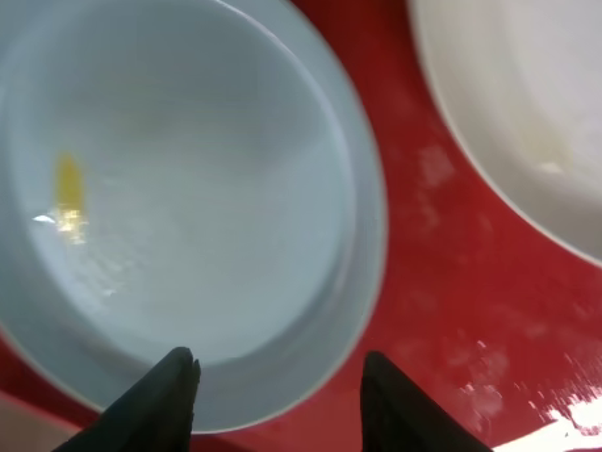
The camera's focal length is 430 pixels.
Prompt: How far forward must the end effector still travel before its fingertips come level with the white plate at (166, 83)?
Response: 9.6 centimetres

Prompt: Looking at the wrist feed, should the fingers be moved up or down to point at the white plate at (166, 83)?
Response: up

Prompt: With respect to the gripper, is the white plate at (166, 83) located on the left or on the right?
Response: left

